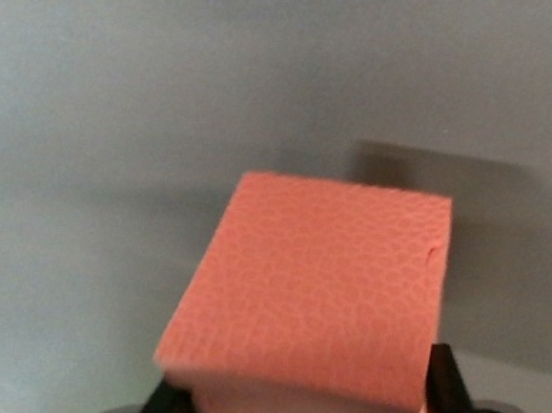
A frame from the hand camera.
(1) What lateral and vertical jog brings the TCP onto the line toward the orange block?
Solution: Left by 0 inches, up by 1 inch
